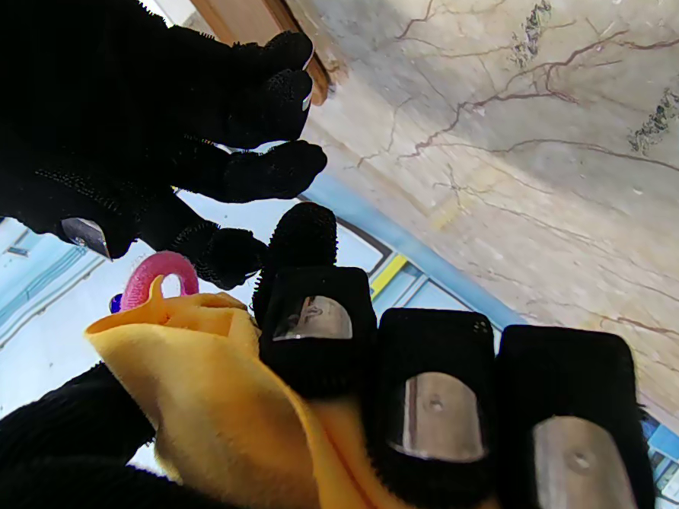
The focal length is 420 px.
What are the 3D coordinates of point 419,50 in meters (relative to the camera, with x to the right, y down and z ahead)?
(0.042, -0.108, 0.225)

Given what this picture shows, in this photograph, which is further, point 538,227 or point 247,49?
point 538,227

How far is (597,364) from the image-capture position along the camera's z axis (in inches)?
3.34

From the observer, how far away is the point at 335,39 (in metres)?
0.29

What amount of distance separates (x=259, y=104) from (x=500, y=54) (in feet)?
0.35

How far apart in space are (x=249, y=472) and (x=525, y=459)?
2.13 inches

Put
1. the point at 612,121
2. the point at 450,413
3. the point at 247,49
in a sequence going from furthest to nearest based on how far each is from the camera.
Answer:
the point at 247,49
the point at 612,121
the point at 450,413

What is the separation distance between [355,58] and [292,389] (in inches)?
10.30

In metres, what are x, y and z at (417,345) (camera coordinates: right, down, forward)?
(0.017, 0.020, 0.092)

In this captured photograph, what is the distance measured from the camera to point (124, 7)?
16.7cm

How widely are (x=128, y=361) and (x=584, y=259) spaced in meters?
0.25

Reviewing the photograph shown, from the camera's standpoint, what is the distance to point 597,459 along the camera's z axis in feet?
0.23

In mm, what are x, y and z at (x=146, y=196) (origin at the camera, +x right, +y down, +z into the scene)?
(-77, -23, 166)

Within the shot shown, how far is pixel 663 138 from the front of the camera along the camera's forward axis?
148mm

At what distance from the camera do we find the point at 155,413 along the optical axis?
95 millimetres

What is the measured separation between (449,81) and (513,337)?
0.563 feet

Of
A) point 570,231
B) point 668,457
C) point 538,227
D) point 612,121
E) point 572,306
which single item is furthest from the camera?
point 668,457

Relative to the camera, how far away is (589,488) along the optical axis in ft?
0.22

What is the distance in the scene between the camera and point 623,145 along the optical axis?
0.539ft

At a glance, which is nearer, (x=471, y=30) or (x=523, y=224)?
(x=471, y=30)

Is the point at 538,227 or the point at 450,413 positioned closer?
the point at 450,413

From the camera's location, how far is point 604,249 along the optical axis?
227 millimetres

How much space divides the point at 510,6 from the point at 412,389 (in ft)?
0.49
